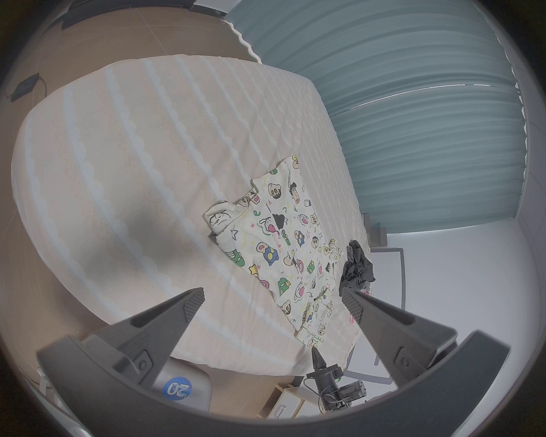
Guess how far the surface at (228, 331) is from the lens. Measure in inches. Answer: 9
Guess how far the surface at (194, 264) is from the lens. Measure in inches. Answer: 8
Guess how far the surface at (360, 253) is from the lens. Measure in inches. Answer: 33
Guess how far the surface at (328, 177) is from the lens. Measure in inches. Answer: 28
Guess how far the surface at (243, 281) is from the lens. Measure in inches. Answer: 10
